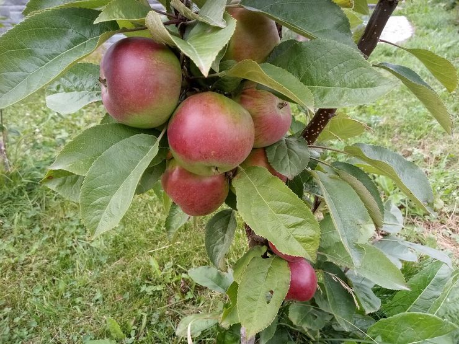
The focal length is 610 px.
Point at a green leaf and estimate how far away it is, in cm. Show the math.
Location: (331, 72)
Edges: (274, 48), (384, 93)
Size in the image = √((384 - 274)² + (93 - 48)²) = 119 px
Real size ≈ 10.0 cm
Distance from the camera = focal length × real size / size in the image = 610 × 10.0 / 119 = 51.3 cm
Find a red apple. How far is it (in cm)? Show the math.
Location: (140, 82)
Edges: (132, 37), (148, 127)
Size in the image = √((148 - 132)² + (127 - 37)²) = 91 px
Real size ≈ 7.5 cm
Distance from the camera = focal length × real size / size in the image = 610 × 7.5 / 91 = 50.3 cm
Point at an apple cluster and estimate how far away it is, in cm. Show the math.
Location: (199, 114)
Edges: (110, 47), (285, 179)
Size in the image = √((285 - 110)² + (179 - 47)²) = 219 px
Real size ≈ 18.5 cm
Distance from the camera = focal length × real size / size in the image = 610 × 18.5 / 219 = 51.5 cm
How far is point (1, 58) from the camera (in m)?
0.47
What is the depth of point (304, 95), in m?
0.48
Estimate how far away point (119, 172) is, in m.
0.51
